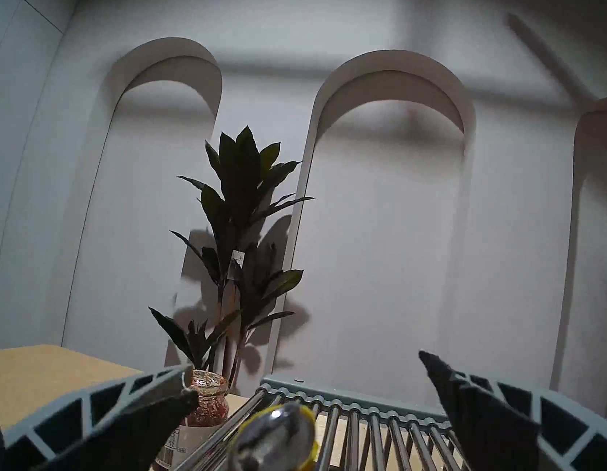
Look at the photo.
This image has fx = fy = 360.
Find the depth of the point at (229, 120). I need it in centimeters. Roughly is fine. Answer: 184 centimeters.
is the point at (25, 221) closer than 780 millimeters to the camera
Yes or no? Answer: No.
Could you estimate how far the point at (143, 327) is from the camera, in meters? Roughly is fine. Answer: 1.89 meters.
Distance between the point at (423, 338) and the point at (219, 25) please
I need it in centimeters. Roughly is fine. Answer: 202 centimeters.
